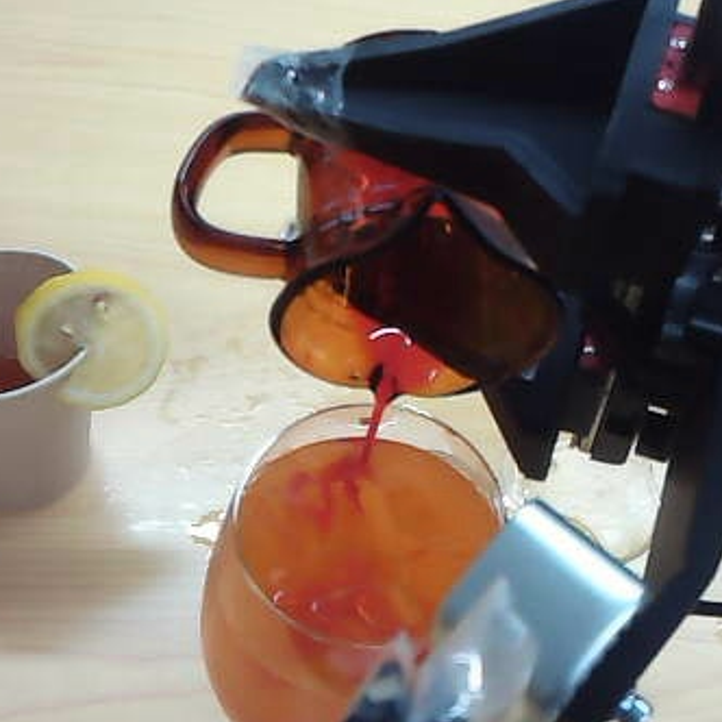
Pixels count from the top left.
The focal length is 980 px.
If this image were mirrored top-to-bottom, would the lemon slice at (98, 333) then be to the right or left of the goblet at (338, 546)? Left
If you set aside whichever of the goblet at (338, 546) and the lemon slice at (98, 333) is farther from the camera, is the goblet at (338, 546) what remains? Yes
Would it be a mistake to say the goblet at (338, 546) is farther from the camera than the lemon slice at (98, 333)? Yes
